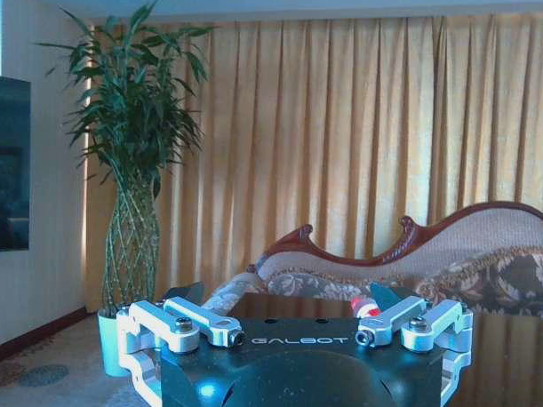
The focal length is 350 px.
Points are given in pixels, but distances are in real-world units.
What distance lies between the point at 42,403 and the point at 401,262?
2000 mm

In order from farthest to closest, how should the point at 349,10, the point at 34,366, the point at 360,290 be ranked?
the point at 349,10, the point at 34,366, the point at 360,290

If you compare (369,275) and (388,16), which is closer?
(369,275)

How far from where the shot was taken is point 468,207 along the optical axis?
194.9 centimetres

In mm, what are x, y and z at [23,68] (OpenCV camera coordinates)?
(-1565, -850, 2197)

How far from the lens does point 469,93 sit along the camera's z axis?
2452mm

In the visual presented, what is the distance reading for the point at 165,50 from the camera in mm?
2040

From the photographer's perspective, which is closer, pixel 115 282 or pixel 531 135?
pixel 115 282

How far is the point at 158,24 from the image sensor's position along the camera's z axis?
2.685 m

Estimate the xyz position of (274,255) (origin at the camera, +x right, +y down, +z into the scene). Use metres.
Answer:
(0.015, 0.306, 2.062)

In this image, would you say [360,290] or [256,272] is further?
[256,272]

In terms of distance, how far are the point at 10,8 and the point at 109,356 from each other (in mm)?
2150

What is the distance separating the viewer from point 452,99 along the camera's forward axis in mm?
2456

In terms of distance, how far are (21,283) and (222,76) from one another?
1988 mm

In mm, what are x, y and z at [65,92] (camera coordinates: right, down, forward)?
(-1506, -808, 2541)

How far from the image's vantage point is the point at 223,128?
2.678 meters

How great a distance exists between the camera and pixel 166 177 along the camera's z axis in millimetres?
2728

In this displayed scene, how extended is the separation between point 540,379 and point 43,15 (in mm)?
3051

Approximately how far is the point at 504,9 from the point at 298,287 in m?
2.296

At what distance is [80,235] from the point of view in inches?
108.63

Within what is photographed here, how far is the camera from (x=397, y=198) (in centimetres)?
249.5

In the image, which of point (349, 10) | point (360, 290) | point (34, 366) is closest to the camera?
point (360, 290)

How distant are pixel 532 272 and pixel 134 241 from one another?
2053 millimetres
